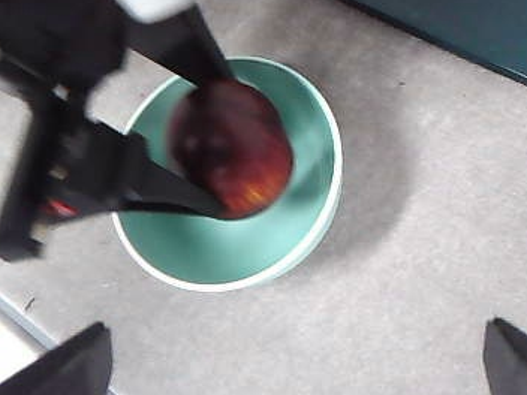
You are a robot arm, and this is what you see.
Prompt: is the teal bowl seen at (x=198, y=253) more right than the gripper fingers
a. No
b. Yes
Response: a.

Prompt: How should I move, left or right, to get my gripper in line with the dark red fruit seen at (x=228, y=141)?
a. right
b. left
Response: b.

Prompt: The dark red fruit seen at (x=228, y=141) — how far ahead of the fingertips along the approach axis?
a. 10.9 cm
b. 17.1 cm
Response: b.

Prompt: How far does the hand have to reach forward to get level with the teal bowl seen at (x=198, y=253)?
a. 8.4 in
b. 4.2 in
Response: a.

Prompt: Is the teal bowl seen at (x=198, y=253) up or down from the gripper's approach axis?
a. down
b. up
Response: a.

